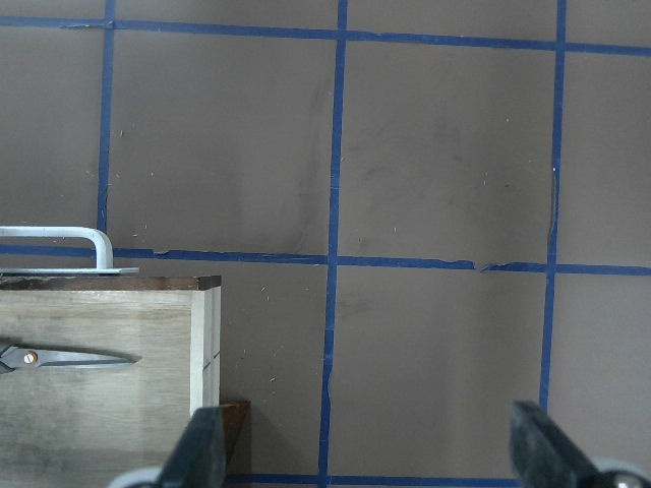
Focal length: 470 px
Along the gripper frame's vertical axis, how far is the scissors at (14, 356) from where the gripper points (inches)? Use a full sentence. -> In the tool frame, the vertical correction needed to align with the scissors at (14, 356) is 2 in down.
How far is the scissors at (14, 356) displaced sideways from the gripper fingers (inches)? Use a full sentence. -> The lateral offset of the scissors at (14, 356) from the gripper fingertips is 10 in to the left.
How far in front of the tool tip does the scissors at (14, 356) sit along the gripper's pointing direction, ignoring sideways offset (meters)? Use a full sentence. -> The scissors at (14, 356) lies ahead of the gripper tips, along the gripper axis, by 0.20 m.
